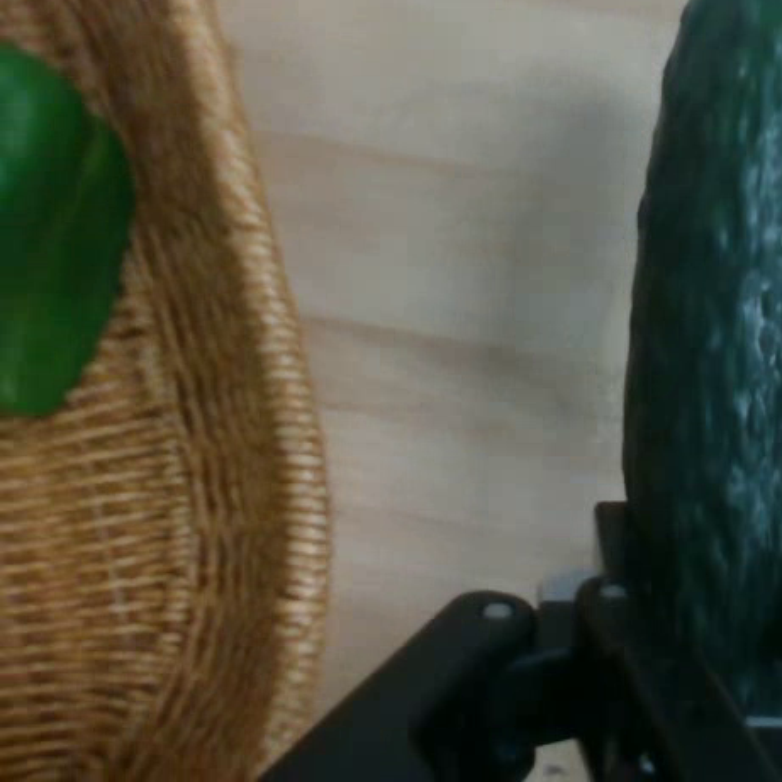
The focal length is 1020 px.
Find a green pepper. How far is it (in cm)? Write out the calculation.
Pixel: (55, 241)
Edge pixels: (67, 77), (67, 394)
Size in pixels = 394 - 77 = 317 px
Real size ≈ 7.4 cm
Distance = focal length × real size / size in pixels = 1020 × 7.4 / 317 = 23.8 cm
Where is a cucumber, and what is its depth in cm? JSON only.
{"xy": [742, 323], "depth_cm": 15.3}
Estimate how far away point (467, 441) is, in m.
0.272
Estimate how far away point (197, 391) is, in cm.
26.1
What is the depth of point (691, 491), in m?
0.154
